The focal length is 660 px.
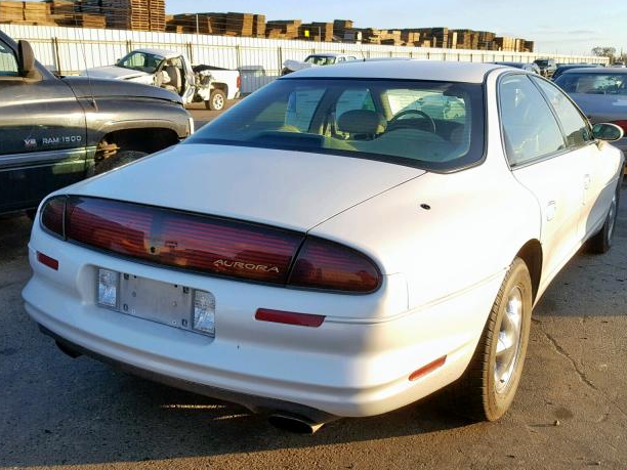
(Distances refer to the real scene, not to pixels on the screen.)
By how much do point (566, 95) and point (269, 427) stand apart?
10.2ft

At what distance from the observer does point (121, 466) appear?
102 inches

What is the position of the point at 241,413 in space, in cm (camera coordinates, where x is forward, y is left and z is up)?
(299, 33, -81)

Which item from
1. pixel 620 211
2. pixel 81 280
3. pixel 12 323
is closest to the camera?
pixel 81 280

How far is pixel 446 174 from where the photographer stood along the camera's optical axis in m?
2.81

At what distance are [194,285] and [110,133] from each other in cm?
399

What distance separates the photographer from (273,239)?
7.44 ft

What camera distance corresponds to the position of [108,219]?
8.40 feet

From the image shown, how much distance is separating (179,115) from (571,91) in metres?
6.17

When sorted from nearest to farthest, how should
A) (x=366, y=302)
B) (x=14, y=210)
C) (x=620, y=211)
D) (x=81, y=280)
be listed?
(x=366, y=302) → (x=81, y=280) → (x=14, y=210) → (x=620, y=211)

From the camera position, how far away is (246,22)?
32151mm

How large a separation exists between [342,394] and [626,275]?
3.68 meters

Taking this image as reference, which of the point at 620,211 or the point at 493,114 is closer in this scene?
the point at 493,114

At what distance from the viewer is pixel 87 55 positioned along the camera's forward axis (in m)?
23.8

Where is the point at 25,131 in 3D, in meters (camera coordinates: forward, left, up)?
(4.91, 2.13, 0.77)

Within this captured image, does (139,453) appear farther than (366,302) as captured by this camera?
Yes

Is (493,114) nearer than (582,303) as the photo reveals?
Yes

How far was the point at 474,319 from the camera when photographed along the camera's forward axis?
2.51 meters

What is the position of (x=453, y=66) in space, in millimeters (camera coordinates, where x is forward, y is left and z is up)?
(3720, -785, 949)

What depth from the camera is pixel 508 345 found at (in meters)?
2.97

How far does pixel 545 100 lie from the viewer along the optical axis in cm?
407

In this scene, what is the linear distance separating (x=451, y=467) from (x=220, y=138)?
192 cm

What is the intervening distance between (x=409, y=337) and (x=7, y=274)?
3.64 m
